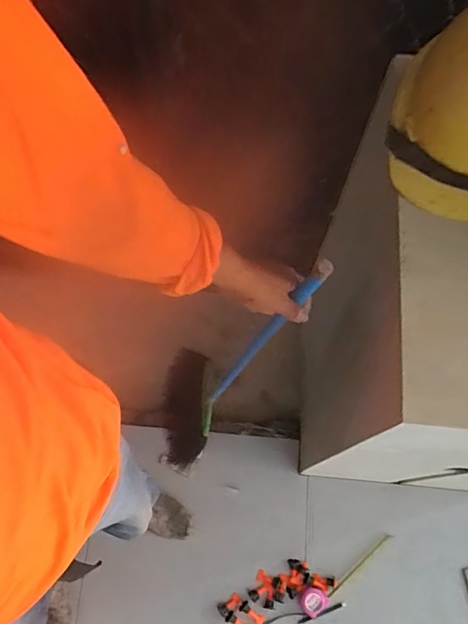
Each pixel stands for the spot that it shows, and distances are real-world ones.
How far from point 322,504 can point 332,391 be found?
1.086ft

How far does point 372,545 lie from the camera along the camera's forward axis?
1.248 meters

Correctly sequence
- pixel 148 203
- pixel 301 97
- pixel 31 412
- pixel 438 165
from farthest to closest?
pixel 301 97 → pixel 438 165 → pixel 148 203 → pixel 31 412

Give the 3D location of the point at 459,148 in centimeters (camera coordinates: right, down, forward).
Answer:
(28.8, -20.2, 64.7)

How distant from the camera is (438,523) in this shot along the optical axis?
127.0cm

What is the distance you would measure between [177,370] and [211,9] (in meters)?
0.888

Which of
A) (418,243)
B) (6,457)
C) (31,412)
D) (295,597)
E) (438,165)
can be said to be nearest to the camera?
(6,457)

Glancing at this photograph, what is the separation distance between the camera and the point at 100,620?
107.5cm

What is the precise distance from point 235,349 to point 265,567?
2.240 feet

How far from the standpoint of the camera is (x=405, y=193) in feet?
2.270

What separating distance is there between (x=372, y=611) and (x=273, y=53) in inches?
53.77

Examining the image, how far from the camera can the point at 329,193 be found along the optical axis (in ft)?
3.820

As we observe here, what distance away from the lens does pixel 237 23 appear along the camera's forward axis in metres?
0.927

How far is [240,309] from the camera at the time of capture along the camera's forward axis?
1474 millimetres

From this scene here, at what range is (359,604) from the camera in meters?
1.180

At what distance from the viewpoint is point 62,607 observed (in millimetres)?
1072

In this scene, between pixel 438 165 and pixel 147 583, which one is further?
pixel 147 583

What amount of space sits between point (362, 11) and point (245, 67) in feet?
0.787

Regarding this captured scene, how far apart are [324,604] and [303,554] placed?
0.134m

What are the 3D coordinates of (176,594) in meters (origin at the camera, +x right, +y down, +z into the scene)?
(-0.156, 0.769, 1.133)

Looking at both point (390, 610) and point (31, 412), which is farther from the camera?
point (390, 610)

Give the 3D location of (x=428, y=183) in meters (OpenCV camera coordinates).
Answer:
(0.262, -0.166, 0.675)

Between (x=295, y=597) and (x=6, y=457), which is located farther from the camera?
(x=295, y=597)
